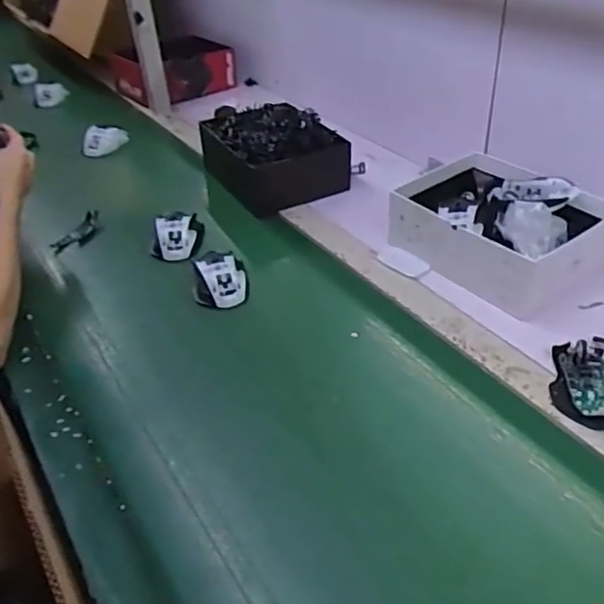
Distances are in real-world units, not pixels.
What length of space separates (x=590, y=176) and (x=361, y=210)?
0.35 meters

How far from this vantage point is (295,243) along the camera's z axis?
93.3 centimetres

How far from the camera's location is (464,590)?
0.51 meters

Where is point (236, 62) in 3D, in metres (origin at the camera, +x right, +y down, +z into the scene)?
(-0.159, -0.586, 1.460)

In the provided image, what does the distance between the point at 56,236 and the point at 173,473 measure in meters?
0.45

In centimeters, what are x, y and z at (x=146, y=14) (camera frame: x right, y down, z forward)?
(-32.4, -59.6, 124.1)

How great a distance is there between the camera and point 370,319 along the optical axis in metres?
0.74

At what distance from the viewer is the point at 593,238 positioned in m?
0.76

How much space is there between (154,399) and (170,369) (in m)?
0.05

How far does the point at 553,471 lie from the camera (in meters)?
0.56

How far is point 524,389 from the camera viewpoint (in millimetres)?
644

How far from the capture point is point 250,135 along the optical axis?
99.8 cm

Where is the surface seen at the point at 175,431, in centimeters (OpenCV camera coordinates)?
(-13.7, 14.0, 64.6)

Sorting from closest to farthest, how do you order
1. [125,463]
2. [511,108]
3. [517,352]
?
[125,463]
[517,352]
[511,108]

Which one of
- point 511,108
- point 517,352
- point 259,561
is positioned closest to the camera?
point 259,561

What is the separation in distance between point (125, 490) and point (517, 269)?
496 mm

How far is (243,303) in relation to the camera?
2.591 ft

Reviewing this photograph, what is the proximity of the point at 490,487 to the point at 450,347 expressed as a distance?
0.597ft

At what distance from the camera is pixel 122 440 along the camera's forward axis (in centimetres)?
63.8

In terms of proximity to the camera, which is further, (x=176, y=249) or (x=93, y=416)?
(x=176, y=249)

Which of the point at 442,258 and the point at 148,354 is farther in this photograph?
the point at 442,258

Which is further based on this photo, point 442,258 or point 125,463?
point 442,258

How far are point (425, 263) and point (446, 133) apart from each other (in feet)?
3.75
